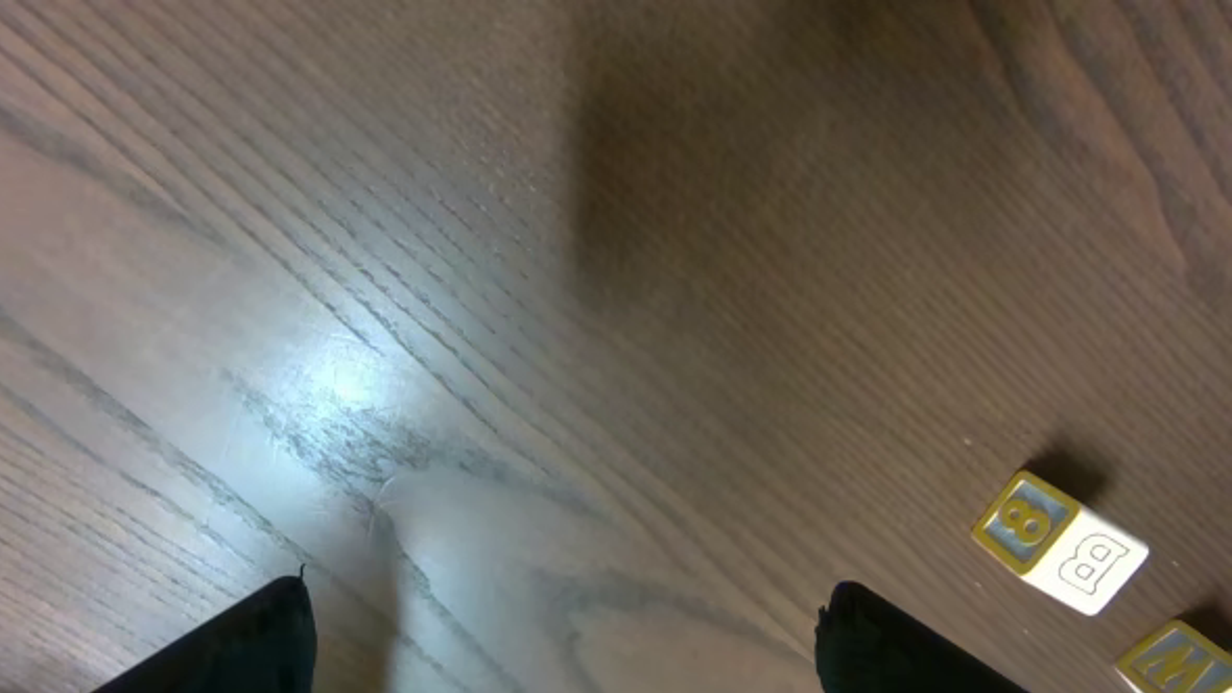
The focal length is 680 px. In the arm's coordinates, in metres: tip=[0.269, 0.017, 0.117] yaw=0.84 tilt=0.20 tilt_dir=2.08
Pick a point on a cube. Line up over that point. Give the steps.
Cube: pixel (1072, 554)
Going straight down, the gripper lands at: (539, 377)
Error right in the picture: about 0.165 m
Error up in the picture: about -0.049 m
Picture right, in the arm's axes = (cos(yaw), sin(yaw)) = (cos(0.84), sin(0.84)) = (0.667, 0.745)
Picture up, in the arm's axes = (-sin(yaw), cos(yaw)) = (-0.745, 0.667)
Move = error right * picture right + error up * picture up = 0.165 * (0.667, 0.745) + (-0.049) * (-0.745, 0.667) = (0.147, 0.090) m
Goal = tip + move = (0.269, 0.017) + (0.147, 0.090) = (0.416, 0.107) m
Length of the move = sqrt(0.147^2 + 0.090^2) = 0.172 m
Already lined up (within 0.02 m)? 0.172 >= 0.02, so no
